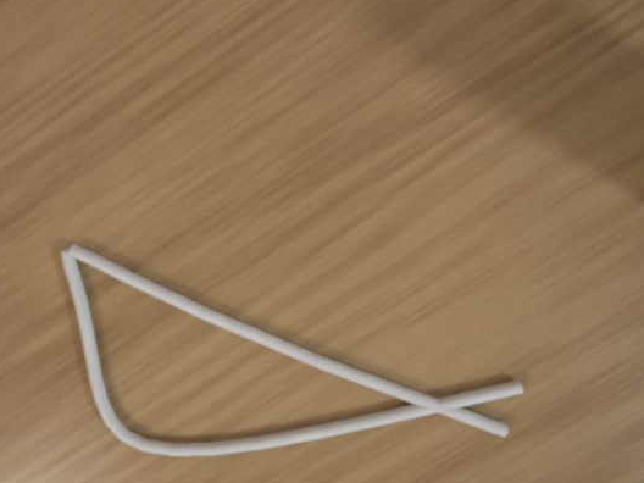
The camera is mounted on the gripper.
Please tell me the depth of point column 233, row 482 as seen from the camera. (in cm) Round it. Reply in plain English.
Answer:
The camera is separated from point column 233, row 482 by 27 cm.
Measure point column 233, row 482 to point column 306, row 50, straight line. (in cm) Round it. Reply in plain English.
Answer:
The estimated distance from point column 306, row 50 to point column 233, row 482 is 22 cm.
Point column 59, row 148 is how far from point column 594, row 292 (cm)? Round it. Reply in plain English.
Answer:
The estimated distance from point column 59, row 148 to point column 594, row 292 is 27 cm.
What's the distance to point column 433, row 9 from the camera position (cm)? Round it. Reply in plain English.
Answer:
The range from the camera to point column 433, row 9 is 26 cm.
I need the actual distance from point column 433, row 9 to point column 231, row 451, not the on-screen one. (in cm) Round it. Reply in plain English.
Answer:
The estimated distance from point column 231, row 451 to point column 433, row 9 is 23 cm.
